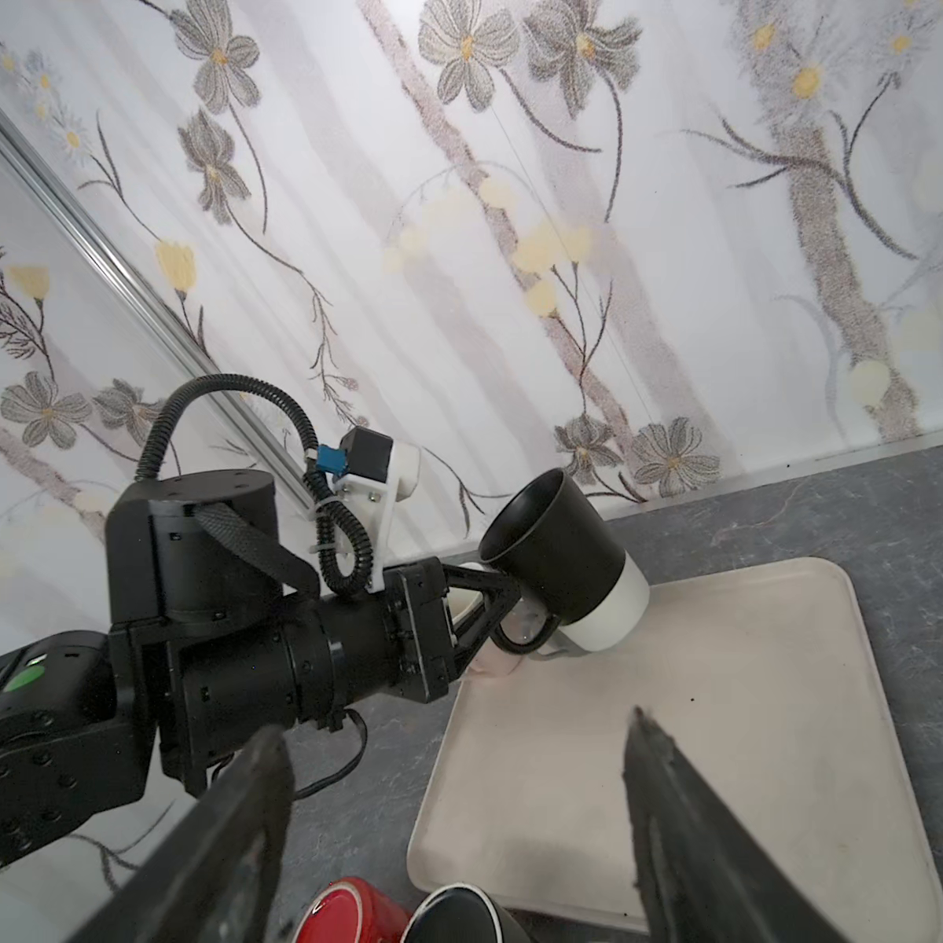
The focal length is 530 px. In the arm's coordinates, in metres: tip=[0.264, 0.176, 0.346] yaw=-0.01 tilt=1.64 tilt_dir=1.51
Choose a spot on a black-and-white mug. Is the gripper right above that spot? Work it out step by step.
Black-and-white mug: pixel (562, 548)
Where the gripper would land: below the picture
Offset right in the picture: about 0.004 m
Offset up in the picture: about 0.235 m
Picture right, in the arm's axes = (cos(yaw), sin(yaw)) = (cos(-0.01), sin(-0.01)) = (1.000, -0.010)
Picture up, in the arm's axes = (-sin(yaw), cos(yaw)) = (0.010, 1.000)
Move = offset right * picture right + offset up * picture up = 0.004 * (1.000, -0.010) + 0.235 * (0.010, 1.000) = (0.006, 0.235) m
New position = tip + move = (0.264, 0.176) + (0.006, 0.235) = (0.270, 0.411) m
Length of the move = sqrt(0.006^2 + 0.235^2) = 0.235 m
Lined up (within 0.02 m)? 0.235 >= 0.02, so no
